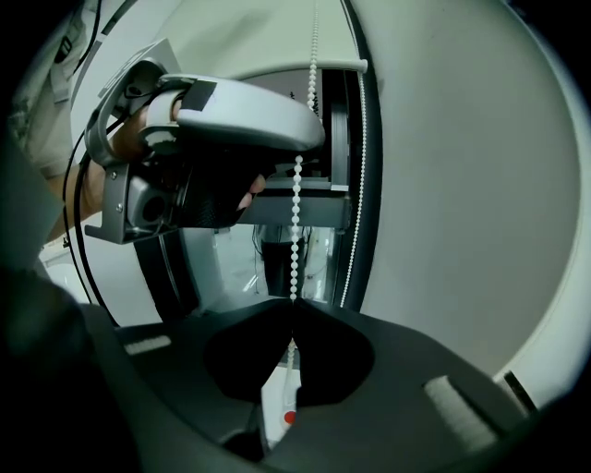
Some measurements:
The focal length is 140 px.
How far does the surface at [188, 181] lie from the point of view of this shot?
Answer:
10.1 cm.
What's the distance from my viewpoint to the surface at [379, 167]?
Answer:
19.3 cm.
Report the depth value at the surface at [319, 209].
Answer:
27.7 cm.
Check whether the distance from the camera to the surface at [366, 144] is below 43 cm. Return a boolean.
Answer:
True
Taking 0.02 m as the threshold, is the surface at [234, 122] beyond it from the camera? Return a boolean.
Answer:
True
